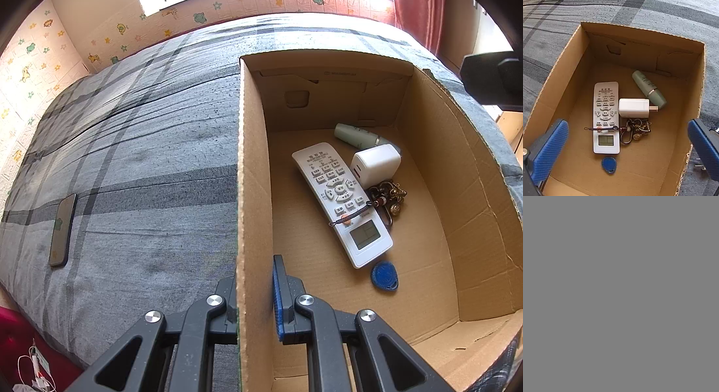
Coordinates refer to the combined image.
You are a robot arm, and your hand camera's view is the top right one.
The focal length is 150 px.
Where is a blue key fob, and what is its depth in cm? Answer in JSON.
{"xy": [609, 164], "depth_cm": 23.1}
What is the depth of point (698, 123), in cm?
9.7
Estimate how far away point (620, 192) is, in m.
0.209
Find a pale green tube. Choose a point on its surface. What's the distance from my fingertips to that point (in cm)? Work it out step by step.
Where the fingertips would meet: at (630, 118), depth ≈ 12.9 cm
Pale green tube: at (648, 88), depth ≈ 27.3 cm
Ahead = object depth − fingertip depth = 27.3 − 12.9 = 14.4 cm
Right of the fingertips ≈ 3.4 cm
Down from the fingertips ≈ -1.5 cm
Distance = √(ahead² + right² + down²) = √(14.4² + 3.4² + (-1.5)²) = 14.9 cm
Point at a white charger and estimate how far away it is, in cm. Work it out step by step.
Position in the image: (633, 108)
Opposite edges: (618, 108), (656, 108)
Apparent size = 656 − 618 = 38 px
Physical size ≈ 6.5 cm
Depth = focal length × physical size / apparent size = 150 × 6.5 / 38 = 25.7 cm
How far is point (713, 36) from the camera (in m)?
0.337
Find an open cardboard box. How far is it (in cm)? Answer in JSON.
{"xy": [554, 79], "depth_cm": 21.0}
